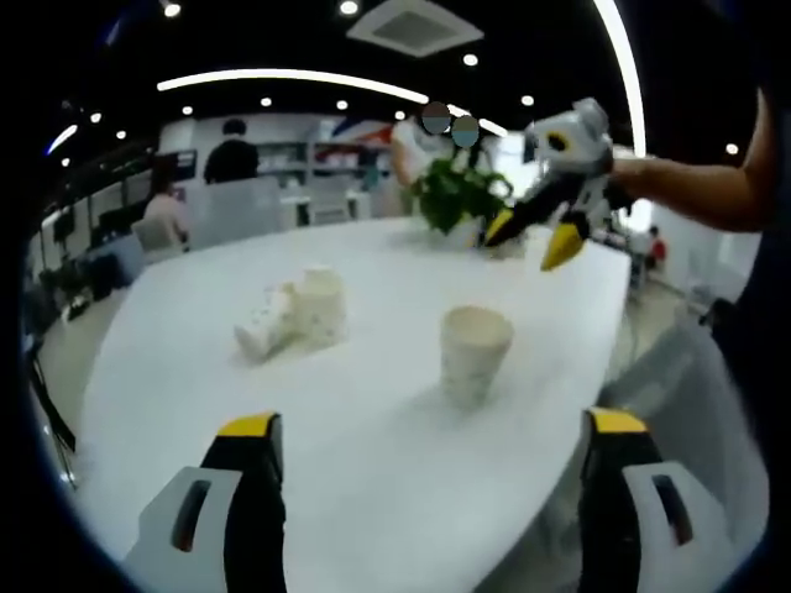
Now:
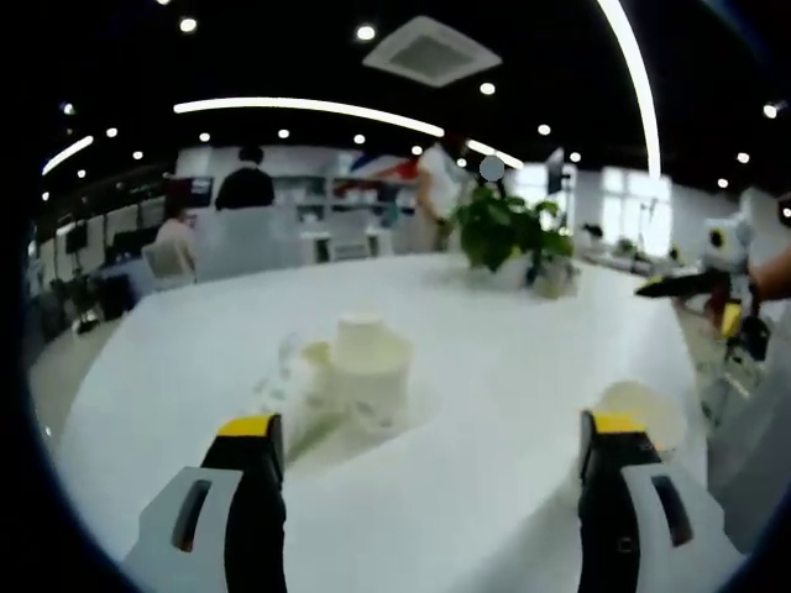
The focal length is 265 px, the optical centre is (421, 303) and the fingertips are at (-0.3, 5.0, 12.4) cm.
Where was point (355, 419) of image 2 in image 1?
[311, 333]
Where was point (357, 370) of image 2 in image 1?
[312, 293]
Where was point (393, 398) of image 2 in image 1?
[334, 313]
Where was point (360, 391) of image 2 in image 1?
[313, 308]
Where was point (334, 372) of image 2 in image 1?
[298, 298]
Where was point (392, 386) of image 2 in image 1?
[332, 304]
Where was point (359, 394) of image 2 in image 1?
[312, 311]
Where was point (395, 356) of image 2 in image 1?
[336, 287]
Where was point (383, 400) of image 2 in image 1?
[327, 314]
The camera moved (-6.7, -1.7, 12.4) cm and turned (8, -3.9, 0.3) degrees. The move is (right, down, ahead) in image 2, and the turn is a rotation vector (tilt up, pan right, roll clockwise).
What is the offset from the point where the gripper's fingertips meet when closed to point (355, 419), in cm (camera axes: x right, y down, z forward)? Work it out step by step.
In image 1: (311, 333)
Lens distortion: too large to triangulate
Estimated depth ≈ 21.4 cm
Right of the camera ≈ -5.9 cm
Down from the camera ≈ 10.3 cm
From the fingertips = (right, down, depth) - fingertips = (-5.9, 10.3, 21.4) - (-0.3, 5.0, 12.4) = (-5.6, 5.3, 9.0) cm
Between the fingers? no
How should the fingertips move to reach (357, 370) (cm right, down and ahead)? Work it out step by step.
In image 1: (312, 293)
Lens distortion: small
Corrected for the turn = (312, 293) rotated by (-8, 3.9, -0.3) degrees = (332, 330)
Disparity in y = 330 - 370 = -40 px
Pixels from centre = 330 - 303 = 27 px
Depth = (focal length · move down - pixels from centre · move ahead) / disparity = (265 · (-1.7) - 27 · 12.4) / (-40) = (-450.5 - 334.8) / (-40) = -785.3 / (-40) = 19.6 cm
Right of the camera ≈ -5.0 cm
Down from the camera ≈ 5.1 cm
From the fingertips = (right, down, depth) - fingertips = (-5.0, 5.1, 19.6) - (-0.3, 5.0, 12.4) = (-4.7, 0.1, 7.2) cm
Between the fingers? no
